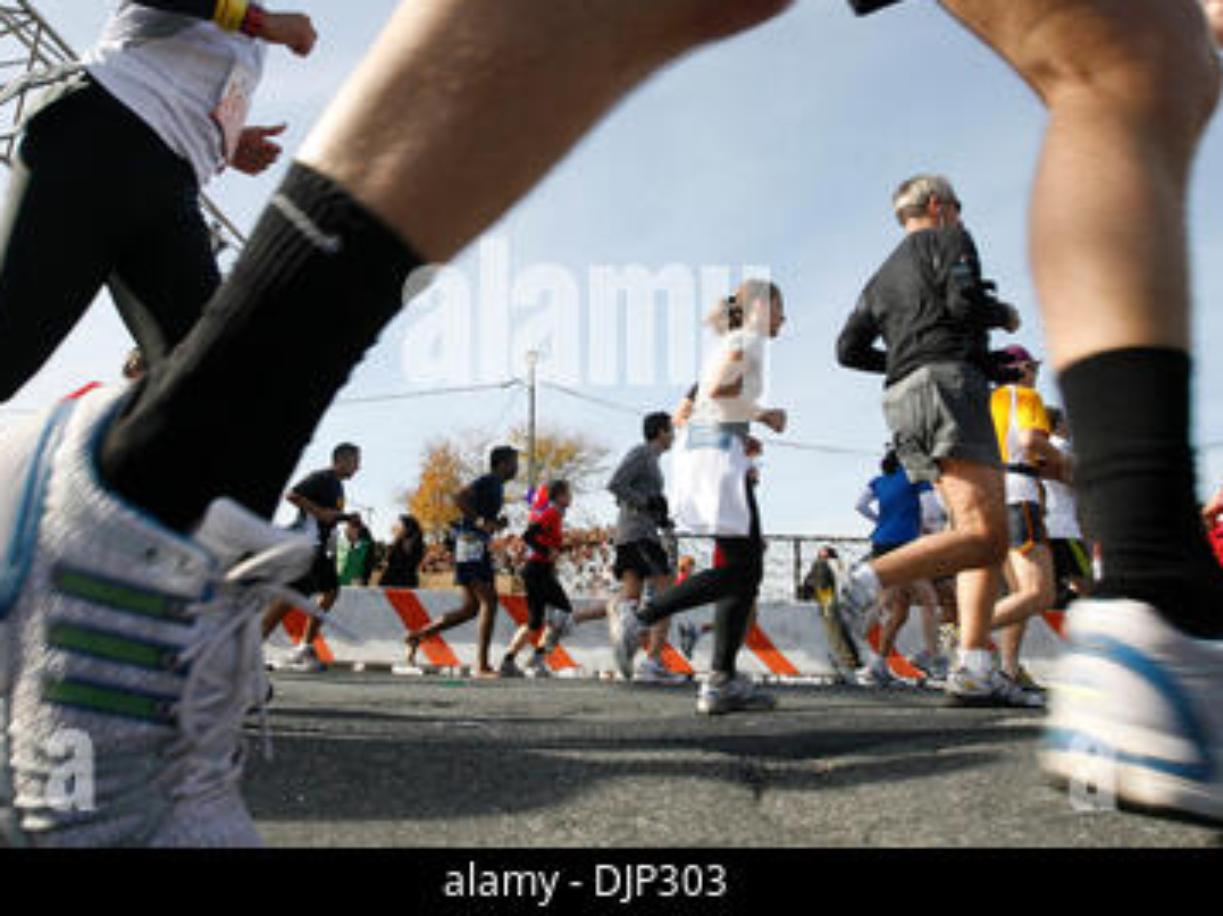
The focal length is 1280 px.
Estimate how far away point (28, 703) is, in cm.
102.0
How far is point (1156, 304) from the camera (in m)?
1.26
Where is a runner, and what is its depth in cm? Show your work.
Pixel: (938, 427)
Endpoints: (918, 175), (958, 706)
Size in pixels = √((958 − 918)² + (706 − 175)²) = 533 px
Actual size ≈ 159.5 cm
Distance from the camera = focal length × actual size / size in pixels = 1280 × 159.5 / 533 = 383.0 cm
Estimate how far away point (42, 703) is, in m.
1.02
